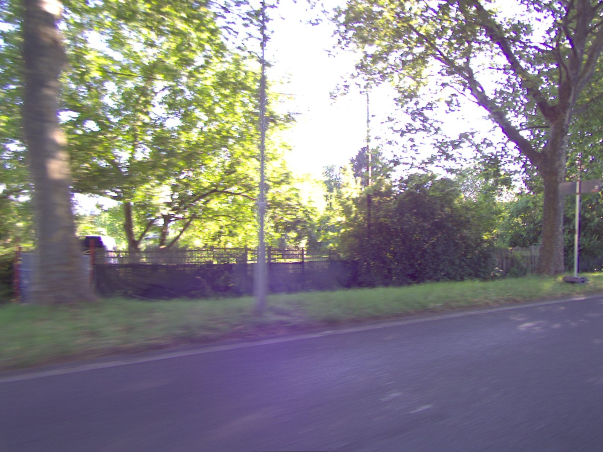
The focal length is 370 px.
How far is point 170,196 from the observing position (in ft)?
40.8

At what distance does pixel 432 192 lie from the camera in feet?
51.1

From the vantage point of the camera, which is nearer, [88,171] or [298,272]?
[88,171]

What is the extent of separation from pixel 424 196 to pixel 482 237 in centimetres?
722

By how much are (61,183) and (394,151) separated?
1100 centimetres

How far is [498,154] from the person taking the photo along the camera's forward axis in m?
15.8

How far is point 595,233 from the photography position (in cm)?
2779

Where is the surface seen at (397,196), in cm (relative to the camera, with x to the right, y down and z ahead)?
(393, -118, 1518)

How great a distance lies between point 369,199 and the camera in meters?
16.9

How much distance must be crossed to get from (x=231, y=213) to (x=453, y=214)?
1025 cm

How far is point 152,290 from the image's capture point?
1299 centimetres

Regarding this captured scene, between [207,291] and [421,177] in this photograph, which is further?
[421,177]

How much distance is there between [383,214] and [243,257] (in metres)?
6.03

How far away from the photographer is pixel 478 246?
19.7 metres

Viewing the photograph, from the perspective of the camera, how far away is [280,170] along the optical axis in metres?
12.4

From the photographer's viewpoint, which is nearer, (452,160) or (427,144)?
(427,144)

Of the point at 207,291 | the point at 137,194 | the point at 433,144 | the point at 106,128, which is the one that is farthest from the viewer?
the point at 433,144

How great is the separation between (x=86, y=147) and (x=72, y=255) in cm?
575

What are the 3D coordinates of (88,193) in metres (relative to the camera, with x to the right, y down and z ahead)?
(-5.92, -0.86, 10.25)

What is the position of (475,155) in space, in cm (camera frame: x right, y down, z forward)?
(813, -318, 1743)

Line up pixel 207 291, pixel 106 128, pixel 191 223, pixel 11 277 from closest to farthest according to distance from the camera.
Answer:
pixel 106 128
pixel 207 291
pixel 11 277
pixel 191 223

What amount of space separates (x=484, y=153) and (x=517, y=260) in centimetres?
1027

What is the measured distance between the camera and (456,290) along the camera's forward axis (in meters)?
8.23
